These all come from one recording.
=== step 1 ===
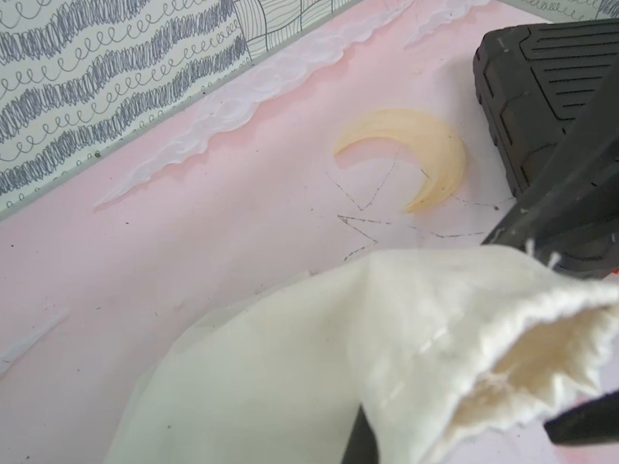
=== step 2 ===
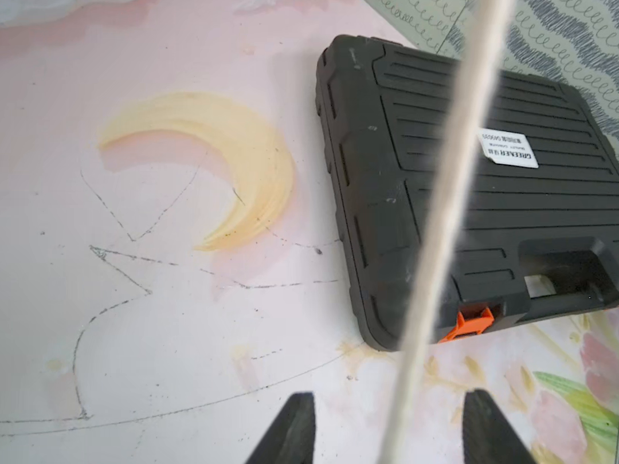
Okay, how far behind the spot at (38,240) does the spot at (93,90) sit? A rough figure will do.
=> 6 cm
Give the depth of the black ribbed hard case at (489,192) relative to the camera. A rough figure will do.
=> 32 cm
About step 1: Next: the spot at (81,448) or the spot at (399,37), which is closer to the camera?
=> the spot at (81,448)
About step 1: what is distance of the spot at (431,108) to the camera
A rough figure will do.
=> 45 cm
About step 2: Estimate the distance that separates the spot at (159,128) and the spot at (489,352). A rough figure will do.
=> 35 cm
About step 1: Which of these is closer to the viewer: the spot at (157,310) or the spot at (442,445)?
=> the spot at (442,445)
